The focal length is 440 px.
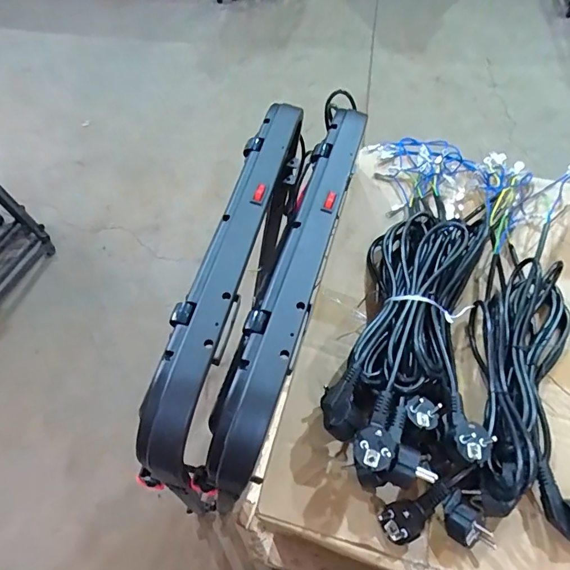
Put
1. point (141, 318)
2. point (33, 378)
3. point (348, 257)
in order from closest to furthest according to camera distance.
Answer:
point (348, 257), point (33, 378), point (141, 318)

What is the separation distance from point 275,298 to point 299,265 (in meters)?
0.043

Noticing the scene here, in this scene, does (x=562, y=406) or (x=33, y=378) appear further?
(x=33, y=378)

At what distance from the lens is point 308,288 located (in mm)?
417

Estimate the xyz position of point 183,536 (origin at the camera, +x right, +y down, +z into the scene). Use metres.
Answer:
(-0.285, 0.706, 1.229)

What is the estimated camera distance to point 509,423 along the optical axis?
0.434 meters

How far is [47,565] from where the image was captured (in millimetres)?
1196

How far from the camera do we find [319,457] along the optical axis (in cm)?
46.1

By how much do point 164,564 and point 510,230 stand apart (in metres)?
1.236

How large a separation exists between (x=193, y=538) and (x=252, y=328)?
1.090 meters

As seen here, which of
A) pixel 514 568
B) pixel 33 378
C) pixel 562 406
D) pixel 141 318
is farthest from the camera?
pixel 141 318

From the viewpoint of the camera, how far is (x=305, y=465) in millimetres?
456

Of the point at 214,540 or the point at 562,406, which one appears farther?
the point at 214,540

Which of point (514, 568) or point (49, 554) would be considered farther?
point (49, 554)

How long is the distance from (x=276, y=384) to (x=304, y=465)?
0.134 metres

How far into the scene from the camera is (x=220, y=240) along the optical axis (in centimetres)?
45.2

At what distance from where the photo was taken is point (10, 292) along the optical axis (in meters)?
1.646

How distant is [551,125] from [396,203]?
5.847 feet

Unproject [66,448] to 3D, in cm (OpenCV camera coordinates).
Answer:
(-69.8, 52.2, 140.0)

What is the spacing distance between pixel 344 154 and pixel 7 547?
1.427 metres

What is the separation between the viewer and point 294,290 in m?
0.414

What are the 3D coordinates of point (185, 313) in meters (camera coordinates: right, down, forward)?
(-0.092, 0.027, 0.407)

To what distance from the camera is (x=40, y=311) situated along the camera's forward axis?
5.378ft
